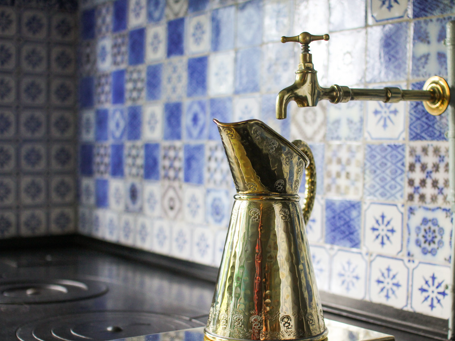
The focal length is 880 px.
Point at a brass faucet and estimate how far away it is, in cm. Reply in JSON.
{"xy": [344, 93], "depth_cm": 146.3}
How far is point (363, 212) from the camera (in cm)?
178.6
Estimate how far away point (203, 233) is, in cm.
222.2
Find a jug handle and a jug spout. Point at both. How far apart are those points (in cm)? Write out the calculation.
Jug handle: pixel (308, 178), depth ~ 149.6 cm
Jug spout: pixel (261, 158), depth ~ 136.1 cm
Offset in the image plane ~ 8.4 cm
Depth offset = 149.6 - 136.1 = 13.5 cm
Total distance = sqrt(offset in the image plane**2 + depth offset**2) = sqrt(8.4**2 + 13.5**2) = 15.9 cm
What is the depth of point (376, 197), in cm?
176.0
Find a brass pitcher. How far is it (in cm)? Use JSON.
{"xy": [266, 244], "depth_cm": 135.9}
